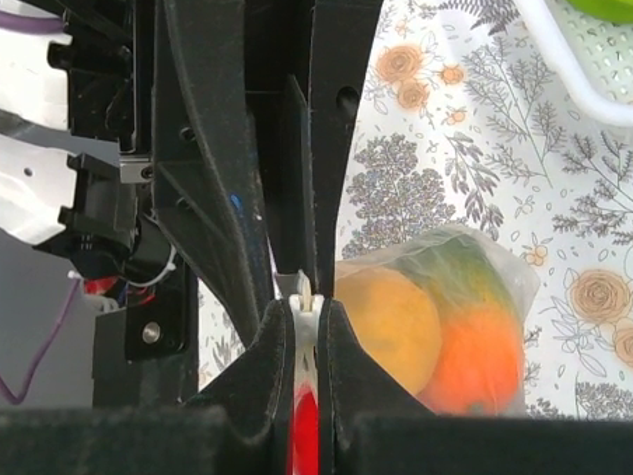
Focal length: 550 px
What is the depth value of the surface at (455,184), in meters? 0.461 m
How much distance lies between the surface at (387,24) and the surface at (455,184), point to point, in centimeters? 19.7 cm
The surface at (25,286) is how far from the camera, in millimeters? 623 mm
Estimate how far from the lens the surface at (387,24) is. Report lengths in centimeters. 55.3 cm
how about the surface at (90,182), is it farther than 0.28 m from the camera Yes
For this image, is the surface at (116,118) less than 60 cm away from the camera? Yes
